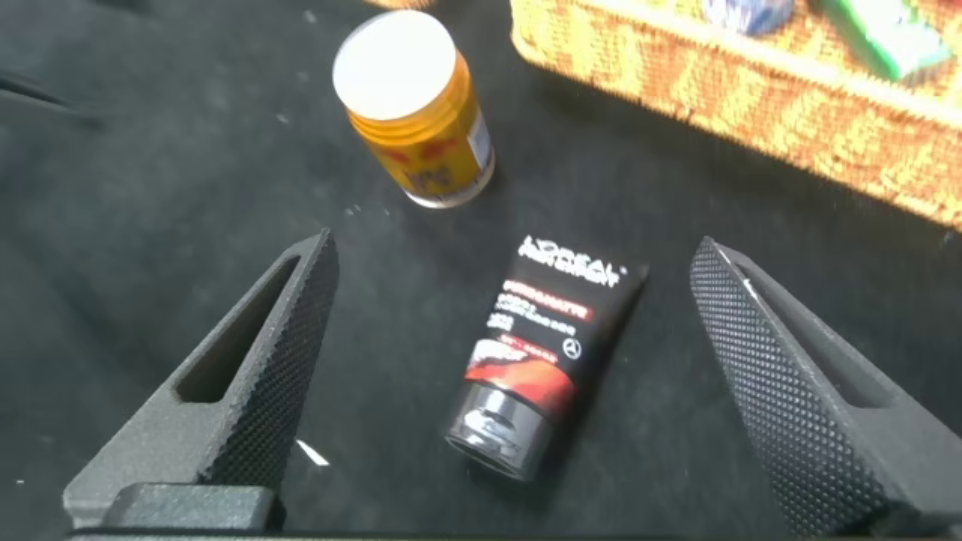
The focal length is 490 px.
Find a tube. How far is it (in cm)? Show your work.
Pixel: (568, 292)
Opposite edges: (487, 332), (590, 378)
Size in pixels = √((590 - 487)² + (378 - 332)²) = 113 px
True size ≈ 5.6 cm
Distance = focal length · true size / size in pixels = 490 · 5.6 / 113 = 24.3 cm
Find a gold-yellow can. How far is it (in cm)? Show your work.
Pixel: (402, 77)
Opposite edges: (363, 137), (471, 83)
Size in pixels = √((471 - 363)² + (137 - 83)²) = 121 px
True size ≈ 5.9 cm
Distance = focal length · true size / size in pixels = 490 · 5.9 / 121 = 23.9 cm
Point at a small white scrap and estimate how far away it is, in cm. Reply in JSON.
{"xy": [311, 453], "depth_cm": 27.6}
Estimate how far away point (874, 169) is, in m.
0.237
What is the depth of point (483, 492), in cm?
25.1
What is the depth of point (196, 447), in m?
0.071
